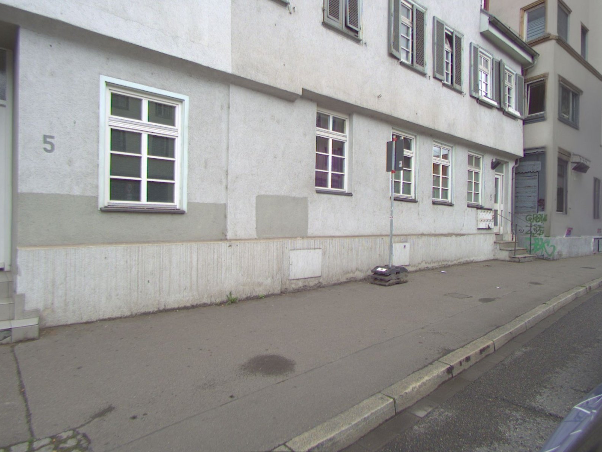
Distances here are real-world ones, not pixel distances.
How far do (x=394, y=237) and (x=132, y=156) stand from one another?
19.8 ft

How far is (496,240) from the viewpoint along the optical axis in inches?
506

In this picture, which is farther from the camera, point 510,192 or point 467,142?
point 510,192

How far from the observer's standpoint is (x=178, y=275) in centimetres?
529

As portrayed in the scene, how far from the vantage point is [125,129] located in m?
5.00

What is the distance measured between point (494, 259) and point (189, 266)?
10589mm

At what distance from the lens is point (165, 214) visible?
17.5 feet

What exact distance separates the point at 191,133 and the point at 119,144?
3.44ft

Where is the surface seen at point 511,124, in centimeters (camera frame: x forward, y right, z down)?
(1317, 723, -336)

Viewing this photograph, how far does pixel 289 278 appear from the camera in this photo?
6.71 meters

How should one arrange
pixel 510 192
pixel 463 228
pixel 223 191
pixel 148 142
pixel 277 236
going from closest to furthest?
pixel 148 142 < pixel 223 191 < pixel 277 236 < pixel 463 228 < pixel 510 192

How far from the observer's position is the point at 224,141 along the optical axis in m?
5.97

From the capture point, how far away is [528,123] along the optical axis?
1432 cm

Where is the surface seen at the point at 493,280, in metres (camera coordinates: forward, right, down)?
(8.47, 4.26, 1.16)

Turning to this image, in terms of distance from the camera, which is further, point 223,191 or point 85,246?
point 223,191

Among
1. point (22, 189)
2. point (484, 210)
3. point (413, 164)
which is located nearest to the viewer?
point (22, 189)

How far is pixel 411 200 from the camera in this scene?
9615 mm

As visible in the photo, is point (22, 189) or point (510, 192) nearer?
point (22, 189)

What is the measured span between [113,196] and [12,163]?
3.97 feet

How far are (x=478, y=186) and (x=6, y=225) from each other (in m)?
12.4

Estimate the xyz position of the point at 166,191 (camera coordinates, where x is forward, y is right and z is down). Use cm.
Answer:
(547, -200, -50)

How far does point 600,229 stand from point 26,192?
1909 cm

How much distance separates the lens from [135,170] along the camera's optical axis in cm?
514
